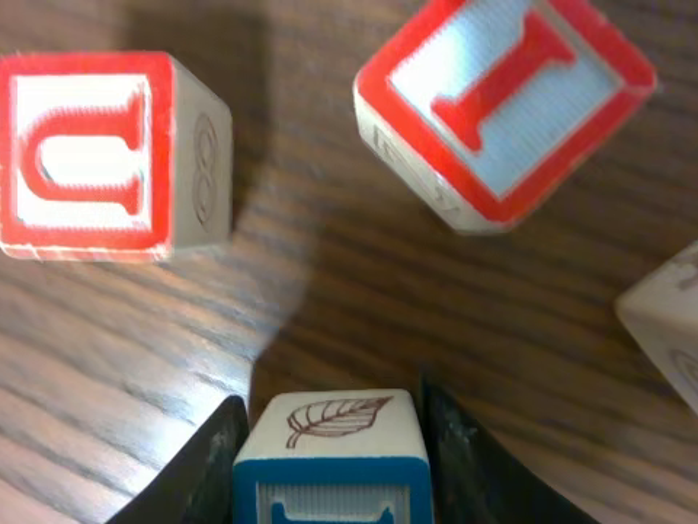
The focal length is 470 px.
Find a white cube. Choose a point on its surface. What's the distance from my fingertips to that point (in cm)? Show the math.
Where the fingertips would meet: at (320, 433), depth ≈ 9.5 cm
White cube: at (330, 460), depth ≈ 7.0 cm
Forward = object depth - fingertip depth = 7.0 - 9.5 = -2.5 cm
Right of the fingertips ≈ 0.2 cm
Down from the fingertips ≈ -0.5 cm
Straight-line distance = √(forward² + right² + down²) = √((-2.5)² + 0.2² + (-0.5)²) = 2.6 cm
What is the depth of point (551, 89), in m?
0.064
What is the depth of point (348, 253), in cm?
9.8
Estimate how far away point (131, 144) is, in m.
0.071
